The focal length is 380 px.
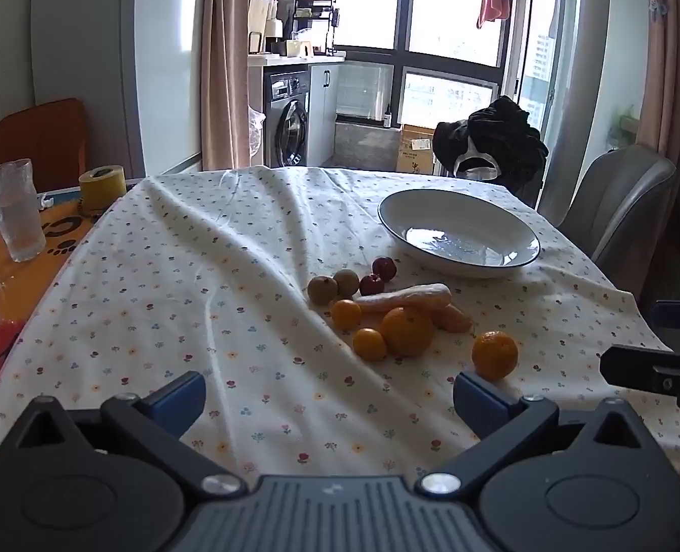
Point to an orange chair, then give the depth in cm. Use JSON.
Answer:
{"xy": [40, 133], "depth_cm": 81.7}

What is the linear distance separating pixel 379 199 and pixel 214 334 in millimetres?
359

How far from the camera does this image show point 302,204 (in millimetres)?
517

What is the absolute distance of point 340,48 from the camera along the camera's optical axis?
8.461ft

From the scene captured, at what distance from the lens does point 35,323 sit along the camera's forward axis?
0.274 m

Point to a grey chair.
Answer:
(623, 202)

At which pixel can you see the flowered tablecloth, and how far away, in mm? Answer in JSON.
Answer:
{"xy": [215, 272], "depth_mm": 375}

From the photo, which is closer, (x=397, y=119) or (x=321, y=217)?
(x=321, y=217)

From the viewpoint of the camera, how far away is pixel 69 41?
763 millimetres

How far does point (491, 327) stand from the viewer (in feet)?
1.109

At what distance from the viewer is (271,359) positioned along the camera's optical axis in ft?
0.943

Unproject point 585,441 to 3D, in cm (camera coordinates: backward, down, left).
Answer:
(-6.3, 3.6, -5.4)

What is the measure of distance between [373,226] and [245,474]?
0.359 m

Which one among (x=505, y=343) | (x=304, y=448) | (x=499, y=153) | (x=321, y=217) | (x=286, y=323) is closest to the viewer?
(x=304, y=448)

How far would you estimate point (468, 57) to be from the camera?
7.843 feet

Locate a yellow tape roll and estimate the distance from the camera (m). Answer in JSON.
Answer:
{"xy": [103, 186], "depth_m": 0.492}

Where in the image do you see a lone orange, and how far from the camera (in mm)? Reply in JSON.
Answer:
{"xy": [494, 355], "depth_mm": 271}

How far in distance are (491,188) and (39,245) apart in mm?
776

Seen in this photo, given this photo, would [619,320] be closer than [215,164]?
Yes

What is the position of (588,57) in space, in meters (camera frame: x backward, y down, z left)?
(-0.978, -0.811, -0.921)

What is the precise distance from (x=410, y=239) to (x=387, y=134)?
2646 mm

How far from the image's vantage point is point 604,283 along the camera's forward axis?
42.6cm

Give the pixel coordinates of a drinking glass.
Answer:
(15,207)
